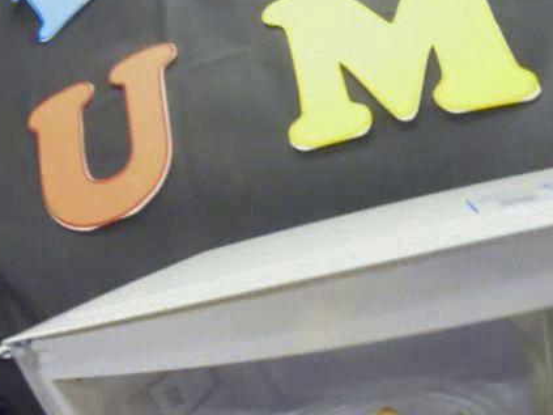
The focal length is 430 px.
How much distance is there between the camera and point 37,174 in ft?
2.358

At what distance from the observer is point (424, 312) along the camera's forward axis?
0.129 meters

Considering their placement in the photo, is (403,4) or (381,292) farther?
(403,4)

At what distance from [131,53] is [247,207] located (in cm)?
38.7

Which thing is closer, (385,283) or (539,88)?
(385,283)

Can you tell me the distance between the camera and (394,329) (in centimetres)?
13.5

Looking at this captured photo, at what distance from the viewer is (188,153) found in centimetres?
63.0

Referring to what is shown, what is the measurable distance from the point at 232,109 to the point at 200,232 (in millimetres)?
211

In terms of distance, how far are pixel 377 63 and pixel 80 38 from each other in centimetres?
58.4

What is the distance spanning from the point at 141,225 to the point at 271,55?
35.1 centimetres

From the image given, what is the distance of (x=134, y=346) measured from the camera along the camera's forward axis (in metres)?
0.180

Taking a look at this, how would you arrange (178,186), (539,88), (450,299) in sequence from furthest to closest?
1. (178,186)
2. (539,88)
3. (450,299)

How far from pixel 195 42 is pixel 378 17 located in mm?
288

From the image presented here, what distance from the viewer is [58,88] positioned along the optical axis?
0.721 metres

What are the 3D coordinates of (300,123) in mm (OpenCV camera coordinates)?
(29, -135, 586)

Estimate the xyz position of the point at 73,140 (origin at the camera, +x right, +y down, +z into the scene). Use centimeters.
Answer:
(-37.1, -14.8, 68.7)

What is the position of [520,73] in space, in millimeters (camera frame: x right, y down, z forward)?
(323, -231, 492)

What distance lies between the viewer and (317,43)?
584 millimetres

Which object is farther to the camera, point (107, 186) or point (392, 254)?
point (107, 186)

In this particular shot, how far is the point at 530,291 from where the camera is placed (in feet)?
0.374

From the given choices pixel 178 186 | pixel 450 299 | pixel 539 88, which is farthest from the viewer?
pixel 178 186

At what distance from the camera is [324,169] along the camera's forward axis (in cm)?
57.5

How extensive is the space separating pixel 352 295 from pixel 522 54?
555mm
